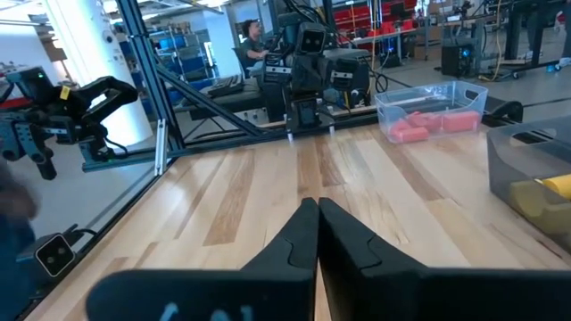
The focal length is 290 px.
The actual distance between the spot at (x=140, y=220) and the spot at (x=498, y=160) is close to 54.8 centimetres.
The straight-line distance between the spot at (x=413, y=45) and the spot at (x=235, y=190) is 494.1 centimetres.
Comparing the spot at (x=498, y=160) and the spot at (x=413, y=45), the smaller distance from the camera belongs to the spot at (x=498, y=160).
